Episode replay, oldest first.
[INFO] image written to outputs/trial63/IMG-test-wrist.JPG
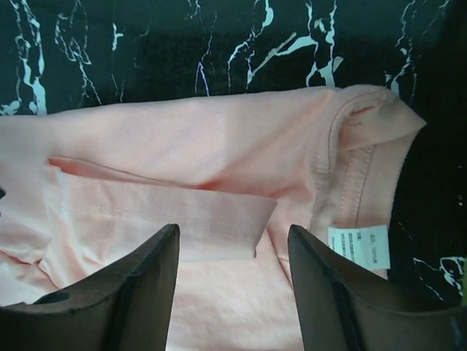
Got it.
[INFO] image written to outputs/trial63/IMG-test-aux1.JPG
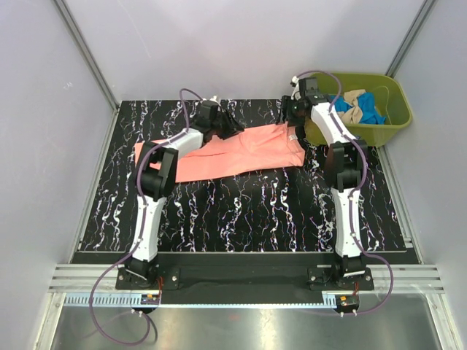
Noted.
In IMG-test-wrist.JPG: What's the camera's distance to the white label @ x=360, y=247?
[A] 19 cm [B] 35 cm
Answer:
A
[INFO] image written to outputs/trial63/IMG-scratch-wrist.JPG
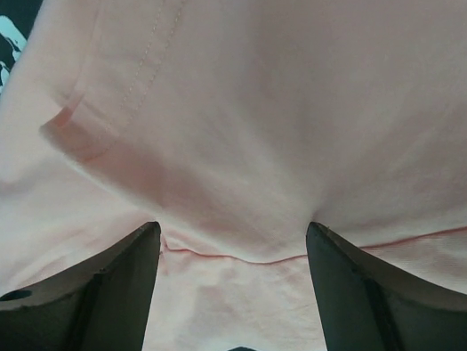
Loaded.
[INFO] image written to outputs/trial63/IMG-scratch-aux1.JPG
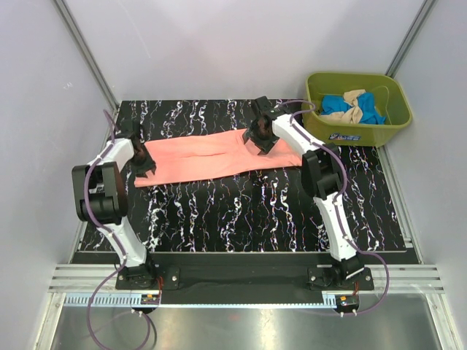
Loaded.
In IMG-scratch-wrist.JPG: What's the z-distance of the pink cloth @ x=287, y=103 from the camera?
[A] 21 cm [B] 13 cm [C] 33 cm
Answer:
B
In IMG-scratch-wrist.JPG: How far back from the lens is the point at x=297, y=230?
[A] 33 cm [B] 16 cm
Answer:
B
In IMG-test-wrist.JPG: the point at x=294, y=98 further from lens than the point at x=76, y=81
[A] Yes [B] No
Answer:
B
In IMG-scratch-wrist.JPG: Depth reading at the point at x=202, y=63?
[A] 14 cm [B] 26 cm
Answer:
A
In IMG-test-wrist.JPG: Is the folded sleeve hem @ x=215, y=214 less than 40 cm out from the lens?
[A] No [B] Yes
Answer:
B
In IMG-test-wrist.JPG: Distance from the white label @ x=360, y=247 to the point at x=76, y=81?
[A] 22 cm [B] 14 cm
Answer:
A
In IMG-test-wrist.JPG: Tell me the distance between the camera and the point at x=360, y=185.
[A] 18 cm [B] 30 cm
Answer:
A
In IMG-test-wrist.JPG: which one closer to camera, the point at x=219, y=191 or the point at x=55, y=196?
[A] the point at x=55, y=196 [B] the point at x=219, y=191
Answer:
B
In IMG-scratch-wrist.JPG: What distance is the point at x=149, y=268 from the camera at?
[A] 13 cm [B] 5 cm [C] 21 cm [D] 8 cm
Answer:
A
